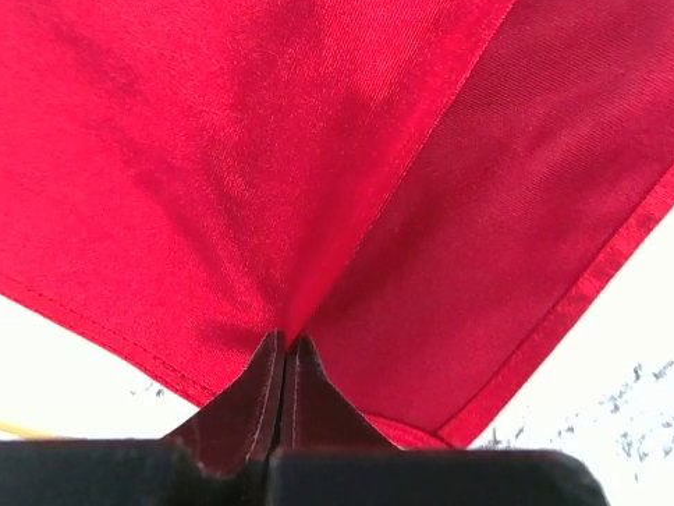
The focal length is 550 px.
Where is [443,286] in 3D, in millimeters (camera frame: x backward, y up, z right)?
(-158, -10, 30)

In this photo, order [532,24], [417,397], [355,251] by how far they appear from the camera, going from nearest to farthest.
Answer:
[532,24] < [355,251] < [417,397]

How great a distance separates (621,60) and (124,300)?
0.495ft

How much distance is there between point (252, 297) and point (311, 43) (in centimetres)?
7.2

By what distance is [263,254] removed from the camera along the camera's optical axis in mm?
155

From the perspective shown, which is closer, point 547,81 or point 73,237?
point 547,81

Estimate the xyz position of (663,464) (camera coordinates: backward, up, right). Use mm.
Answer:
(-180, -70, 108)

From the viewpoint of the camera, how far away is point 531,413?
175 millimetres

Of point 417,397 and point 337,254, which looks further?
point 417,397

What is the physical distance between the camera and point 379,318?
164 mm

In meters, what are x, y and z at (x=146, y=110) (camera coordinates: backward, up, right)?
(-0.144, 0.038, -0.050)

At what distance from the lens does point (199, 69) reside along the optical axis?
138 mm

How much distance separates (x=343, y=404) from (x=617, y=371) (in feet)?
0.367

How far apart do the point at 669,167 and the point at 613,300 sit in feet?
0.127

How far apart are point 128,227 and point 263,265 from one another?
1.63 inches

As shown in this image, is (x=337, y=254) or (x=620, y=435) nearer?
(x=337, y=254)

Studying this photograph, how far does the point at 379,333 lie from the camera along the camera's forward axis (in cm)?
16.6

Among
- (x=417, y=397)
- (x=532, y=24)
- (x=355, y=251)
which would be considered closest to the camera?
(x=532, y=24)

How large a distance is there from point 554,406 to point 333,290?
81mm

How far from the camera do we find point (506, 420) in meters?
0.177

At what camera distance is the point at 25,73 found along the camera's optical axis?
14.1cm

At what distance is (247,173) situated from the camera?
0.147 metres

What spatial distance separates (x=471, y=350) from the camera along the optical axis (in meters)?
0.166
